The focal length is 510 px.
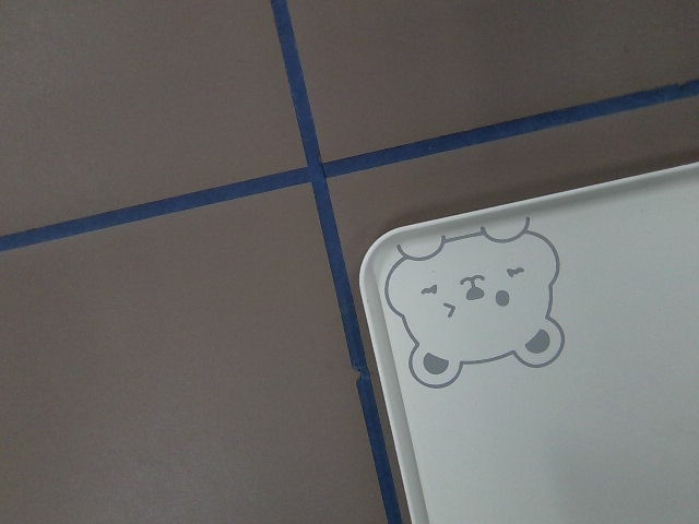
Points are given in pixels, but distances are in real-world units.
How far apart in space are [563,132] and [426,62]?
9.6 cm

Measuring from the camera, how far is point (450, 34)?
314mm

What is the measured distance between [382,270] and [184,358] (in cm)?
14.5

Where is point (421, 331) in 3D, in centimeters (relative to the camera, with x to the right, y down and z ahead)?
(4.6, 4.3, 33.0)

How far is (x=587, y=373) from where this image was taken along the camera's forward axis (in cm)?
32.9

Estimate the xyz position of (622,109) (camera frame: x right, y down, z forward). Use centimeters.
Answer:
(17.0, -9.7, 31.6)

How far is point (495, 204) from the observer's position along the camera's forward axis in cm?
32.4

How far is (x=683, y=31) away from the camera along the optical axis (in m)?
0.310

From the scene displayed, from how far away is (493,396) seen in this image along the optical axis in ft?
1.091

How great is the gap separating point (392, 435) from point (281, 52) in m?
0.258

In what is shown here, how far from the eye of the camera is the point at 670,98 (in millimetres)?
315

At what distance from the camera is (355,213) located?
1.074 ft

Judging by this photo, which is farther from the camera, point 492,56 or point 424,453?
point 424,453

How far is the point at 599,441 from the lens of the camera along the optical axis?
13.08 inches

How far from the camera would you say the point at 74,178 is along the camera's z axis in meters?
0.330

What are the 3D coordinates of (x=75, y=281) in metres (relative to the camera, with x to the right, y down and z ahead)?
(-0.182, 0.011, 0.337)

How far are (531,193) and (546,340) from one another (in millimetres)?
95

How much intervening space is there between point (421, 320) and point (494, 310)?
48mm

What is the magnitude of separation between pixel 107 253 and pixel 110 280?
0.017 metres
